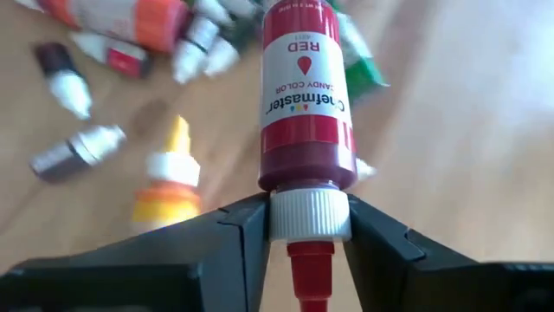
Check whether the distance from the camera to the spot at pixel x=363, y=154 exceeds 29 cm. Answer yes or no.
No

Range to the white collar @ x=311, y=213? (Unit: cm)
8.5 cm

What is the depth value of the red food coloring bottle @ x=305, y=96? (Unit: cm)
9.8 cm

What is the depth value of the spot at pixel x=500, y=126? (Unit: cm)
24.9 cm

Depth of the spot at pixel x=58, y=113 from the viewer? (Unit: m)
0.179 m

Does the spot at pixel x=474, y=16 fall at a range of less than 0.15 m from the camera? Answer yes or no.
No

